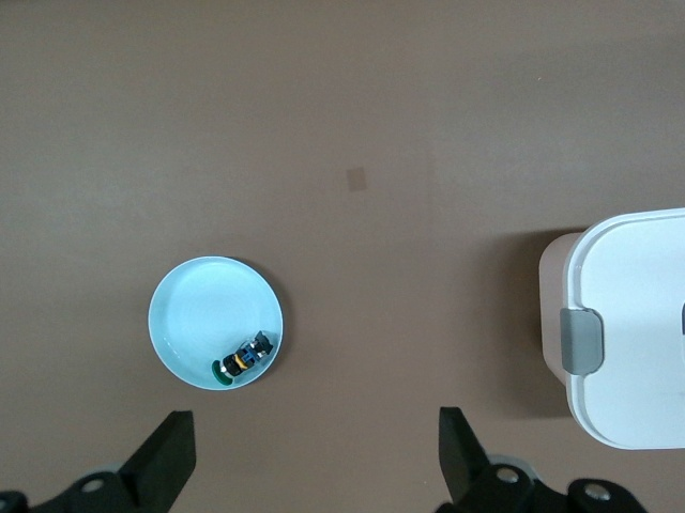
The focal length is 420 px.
range to the spot at [49, 144]: 57 centimetres
range to the spot at [626, 453]: 56 centimetres
range to the spot at [89, 376]: 59 centimetres
